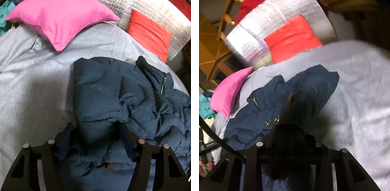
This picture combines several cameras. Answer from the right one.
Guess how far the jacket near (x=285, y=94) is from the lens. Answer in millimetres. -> 255
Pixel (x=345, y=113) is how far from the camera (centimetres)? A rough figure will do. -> 16
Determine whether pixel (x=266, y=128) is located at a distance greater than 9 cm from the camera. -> yes
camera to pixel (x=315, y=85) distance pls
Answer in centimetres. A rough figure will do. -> 18
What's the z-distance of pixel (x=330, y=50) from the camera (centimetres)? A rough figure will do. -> 38
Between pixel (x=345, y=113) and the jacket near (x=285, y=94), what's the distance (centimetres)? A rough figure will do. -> 16
